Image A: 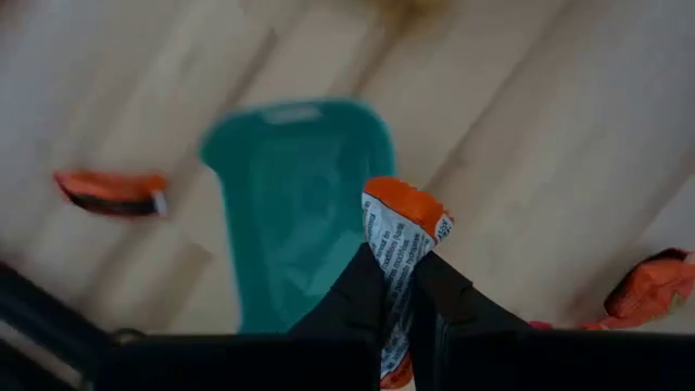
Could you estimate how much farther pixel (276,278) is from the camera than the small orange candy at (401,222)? 156 mm.
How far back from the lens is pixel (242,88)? 241 mm.
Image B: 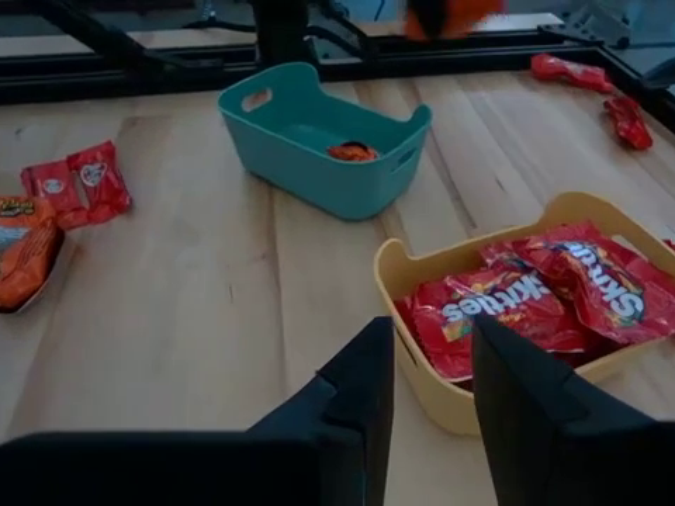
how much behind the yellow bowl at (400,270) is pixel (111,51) 216 mm.
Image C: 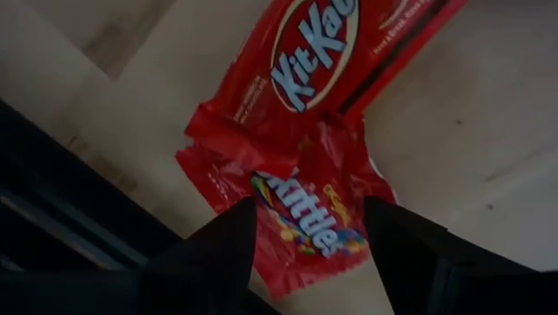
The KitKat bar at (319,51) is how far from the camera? 87 mm.
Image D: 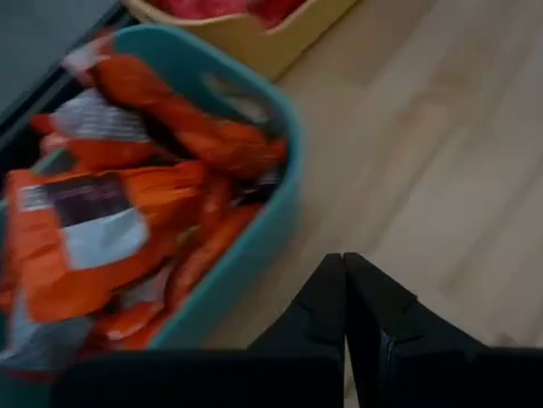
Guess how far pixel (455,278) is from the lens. 146 mm.
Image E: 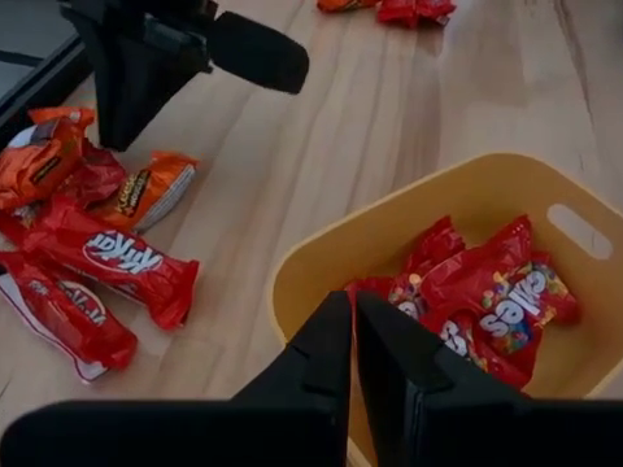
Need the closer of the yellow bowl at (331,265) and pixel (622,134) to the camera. The yellow bowl at (331,265).
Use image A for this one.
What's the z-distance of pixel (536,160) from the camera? 240 mm.
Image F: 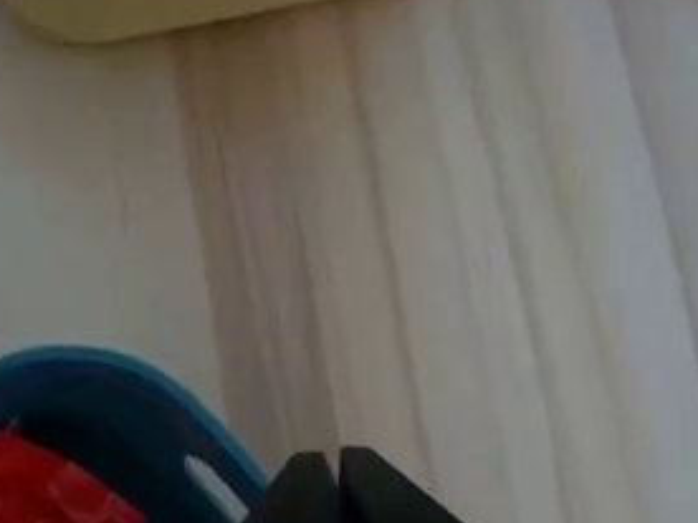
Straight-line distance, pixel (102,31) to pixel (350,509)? 152 mm.
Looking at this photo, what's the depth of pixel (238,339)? 201 mm.
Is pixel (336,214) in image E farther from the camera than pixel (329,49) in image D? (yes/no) Yes.
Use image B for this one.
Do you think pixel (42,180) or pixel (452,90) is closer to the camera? Pixel (42,180).
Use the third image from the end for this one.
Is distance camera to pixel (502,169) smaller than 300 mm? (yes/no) Yes.
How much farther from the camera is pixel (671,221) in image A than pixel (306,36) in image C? 156 mm.
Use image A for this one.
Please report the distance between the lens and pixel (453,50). 234 mm.
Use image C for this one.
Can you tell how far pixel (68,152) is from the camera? 123 mm.
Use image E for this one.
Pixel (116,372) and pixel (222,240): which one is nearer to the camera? Pixel (116,372).
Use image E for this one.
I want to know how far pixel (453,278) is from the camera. 191 mm.
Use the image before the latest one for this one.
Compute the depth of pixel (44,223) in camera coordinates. 207 mm.
